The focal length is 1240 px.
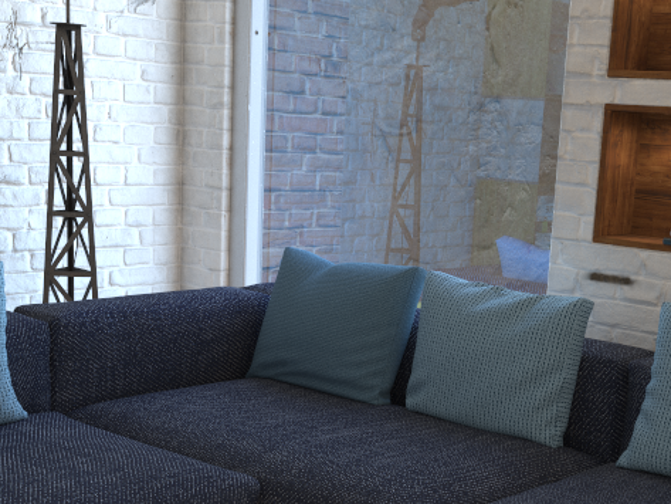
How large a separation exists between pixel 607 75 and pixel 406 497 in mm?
1373

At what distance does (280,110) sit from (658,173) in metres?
1.62

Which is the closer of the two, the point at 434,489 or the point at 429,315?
the point at 434,489

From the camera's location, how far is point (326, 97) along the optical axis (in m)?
4.44

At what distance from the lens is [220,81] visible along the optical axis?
466 centimetres

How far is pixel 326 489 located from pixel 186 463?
33 centimetres

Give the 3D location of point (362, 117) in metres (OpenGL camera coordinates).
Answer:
(0.10, 0.45, -4.33)

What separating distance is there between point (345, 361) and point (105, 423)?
26.4 inches

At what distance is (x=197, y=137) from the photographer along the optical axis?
15.6 ft

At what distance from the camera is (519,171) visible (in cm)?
388

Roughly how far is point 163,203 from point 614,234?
197 centimetres

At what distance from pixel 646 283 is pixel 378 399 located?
0.79m

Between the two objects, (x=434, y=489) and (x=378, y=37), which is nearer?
(x=434, y=489)

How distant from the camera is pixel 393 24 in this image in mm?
4212

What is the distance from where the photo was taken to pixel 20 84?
432cm

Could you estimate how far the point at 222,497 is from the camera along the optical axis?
268 centimetres

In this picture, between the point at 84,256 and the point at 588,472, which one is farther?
the point at 84,256

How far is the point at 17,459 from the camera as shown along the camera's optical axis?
2.73m

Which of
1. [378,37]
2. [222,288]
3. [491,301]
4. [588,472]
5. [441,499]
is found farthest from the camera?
[378,37]

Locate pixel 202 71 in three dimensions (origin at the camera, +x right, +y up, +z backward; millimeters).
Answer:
(-479, 647, -4729)

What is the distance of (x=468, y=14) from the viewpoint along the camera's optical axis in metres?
4.00

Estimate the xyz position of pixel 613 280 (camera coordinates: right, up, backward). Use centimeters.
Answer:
(76, -8, -335)

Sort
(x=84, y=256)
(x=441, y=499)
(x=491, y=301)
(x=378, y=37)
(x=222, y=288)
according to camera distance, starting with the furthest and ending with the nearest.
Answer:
(x=84, y=256), (x=378, y=37), (x=222, y=288), (x=491, y=301), (x=441, y=499)
